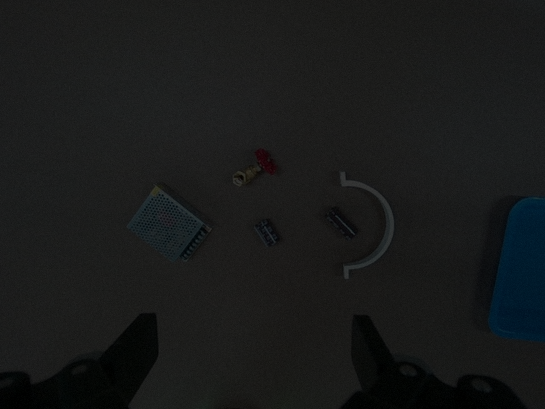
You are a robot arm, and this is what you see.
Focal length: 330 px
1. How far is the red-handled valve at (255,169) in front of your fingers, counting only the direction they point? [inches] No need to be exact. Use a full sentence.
Along the tool axis, the red-handled valve at (255,169) sits beyond the tool tip by 17 in.
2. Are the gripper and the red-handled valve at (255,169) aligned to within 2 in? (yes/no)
No
